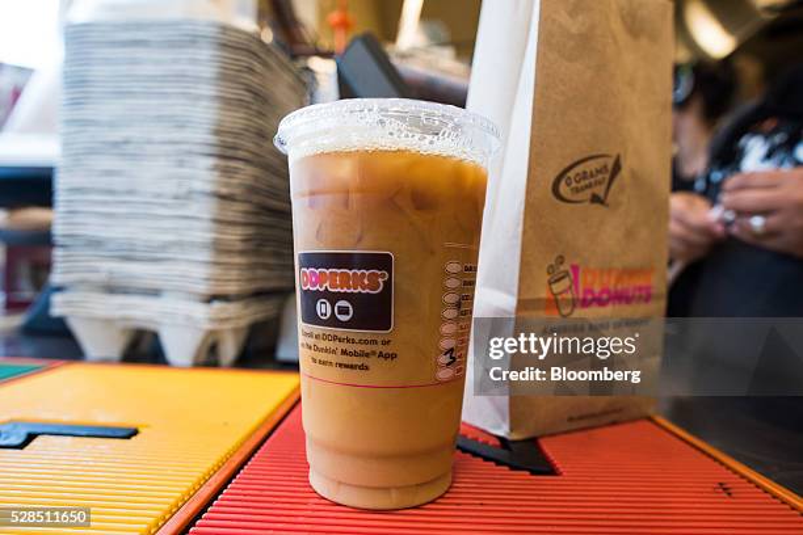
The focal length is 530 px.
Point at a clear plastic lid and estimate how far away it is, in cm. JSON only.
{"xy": [386, 130], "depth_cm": 23.2}
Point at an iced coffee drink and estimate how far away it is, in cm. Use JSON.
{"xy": [383, 289], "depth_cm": 22.9}
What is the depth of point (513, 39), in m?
0.305
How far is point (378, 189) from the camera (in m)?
0.227
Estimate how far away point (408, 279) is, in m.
0.231
